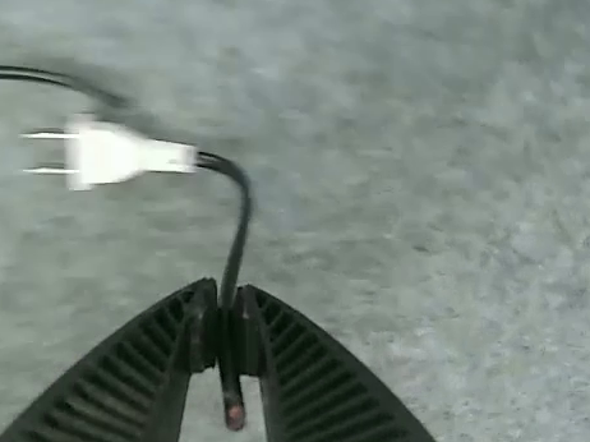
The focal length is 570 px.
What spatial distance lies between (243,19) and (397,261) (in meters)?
0.107

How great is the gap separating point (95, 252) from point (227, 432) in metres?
0.095

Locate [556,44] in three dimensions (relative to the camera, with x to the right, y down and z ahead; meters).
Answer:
(0.092, -0.062, 0.207)

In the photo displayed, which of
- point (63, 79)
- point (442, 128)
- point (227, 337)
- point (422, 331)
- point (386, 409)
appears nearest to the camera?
point (386, 409)

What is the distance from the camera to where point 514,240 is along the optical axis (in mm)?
230

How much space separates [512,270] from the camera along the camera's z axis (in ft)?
0.768

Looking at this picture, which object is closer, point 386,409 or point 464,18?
point 386,409

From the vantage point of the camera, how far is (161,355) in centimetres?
10.4

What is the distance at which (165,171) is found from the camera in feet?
0.663

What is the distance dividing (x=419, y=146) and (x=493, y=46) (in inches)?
1.65

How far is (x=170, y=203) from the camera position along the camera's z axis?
20.6 cm

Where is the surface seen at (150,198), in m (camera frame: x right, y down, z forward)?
(-0.052, -0.008, 0.205)

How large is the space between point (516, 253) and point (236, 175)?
0.115m

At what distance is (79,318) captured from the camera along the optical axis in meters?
0.216

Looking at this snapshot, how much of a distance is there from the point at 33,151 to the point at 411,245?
14.2 cm

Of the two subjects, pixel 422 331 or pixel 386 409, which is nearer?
pixel 386 409

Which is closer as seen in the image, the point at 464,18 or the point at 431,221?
the point at 464,18

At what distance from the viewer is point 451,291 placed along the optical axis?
0.767 ft

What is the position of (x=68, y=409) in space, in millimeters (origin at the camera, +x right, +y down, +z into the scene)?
(-35, 29, 89)

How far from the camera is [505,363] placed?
0.248 m

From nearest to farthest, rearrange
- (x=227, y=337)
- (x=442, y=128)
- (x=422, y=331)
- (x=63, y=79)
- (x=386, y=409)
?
1. (x=386, y=409)
2. (x=227, y=337)
3. (x=63, y=79)
4. (x=442, y=128)
5. (x=422, y=331)

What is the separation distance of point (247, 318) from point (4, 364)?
0.481 feet

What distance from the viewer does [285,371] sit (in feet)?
0.341
